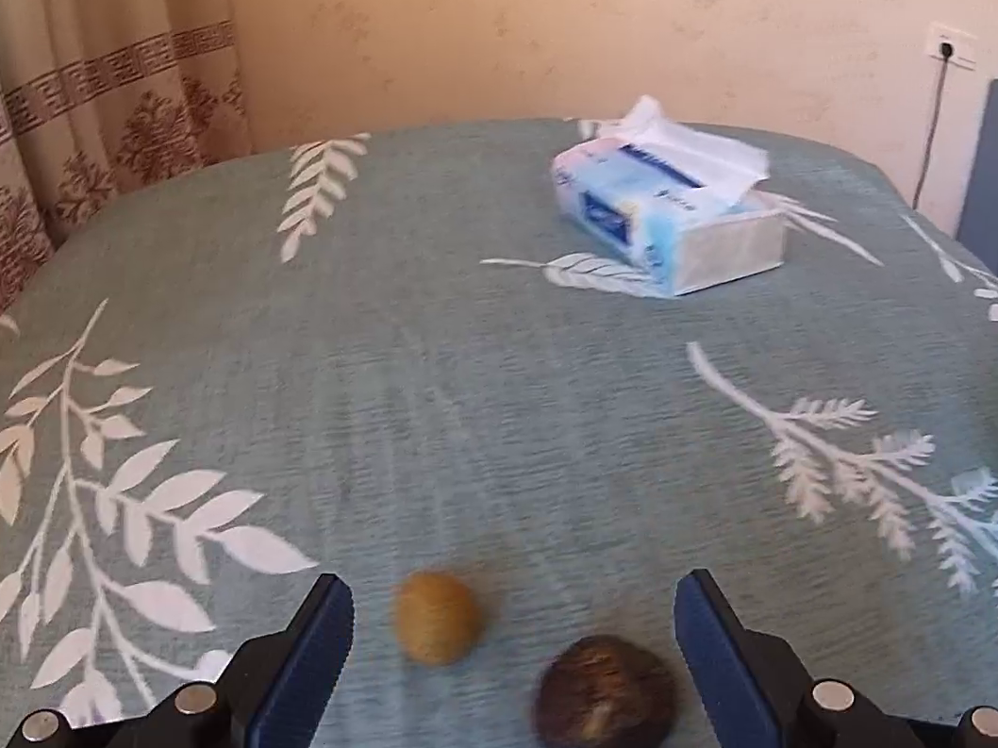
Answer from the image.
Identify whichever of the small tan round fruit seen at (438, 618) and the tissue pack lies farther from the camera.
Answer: The tissue pack.
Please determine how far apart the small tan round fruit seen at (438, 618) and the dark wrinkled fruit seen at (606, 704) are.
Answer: 5.3 cm.
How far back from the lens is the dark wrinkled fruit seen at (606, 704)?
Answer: 13.5 cm.
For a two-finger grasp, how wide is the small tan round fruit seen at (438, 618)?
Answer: 2.6 cm.
